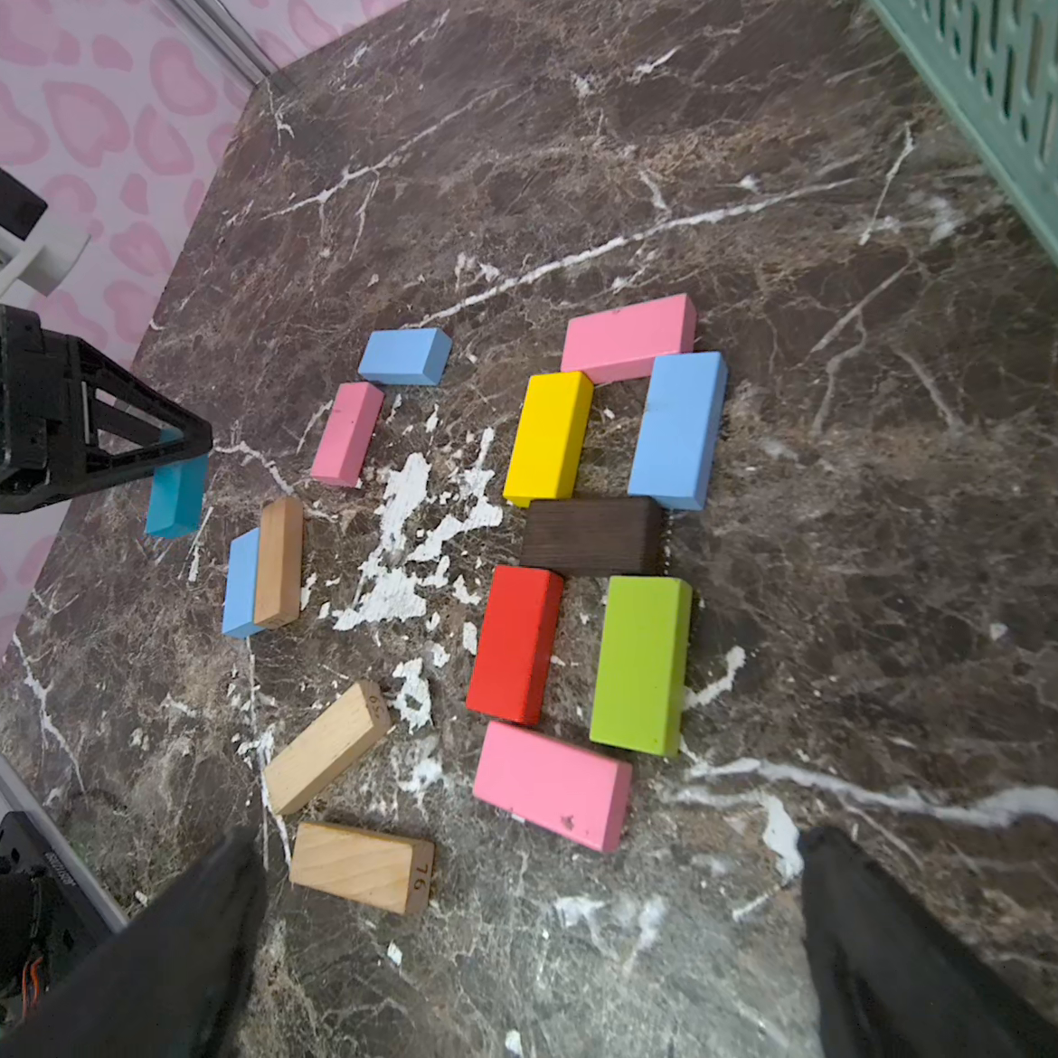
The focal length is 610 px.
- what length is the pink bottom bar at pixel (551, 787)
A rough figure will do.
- about 6 cm
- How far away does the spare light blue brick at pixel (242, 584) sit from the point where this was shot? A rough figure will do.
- about 38 cm
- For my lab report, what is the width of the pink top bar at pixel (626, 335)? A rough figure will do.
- about 3 cm
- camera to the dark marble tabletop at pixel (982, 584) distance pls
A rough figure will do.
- about 19 cm
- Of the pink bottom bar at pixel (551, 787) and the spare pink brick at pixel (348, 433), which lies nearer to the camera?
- the pink bottom bar
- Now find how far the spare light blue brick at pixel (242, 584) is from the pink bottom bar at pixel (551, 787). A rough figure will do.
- about 25 cm
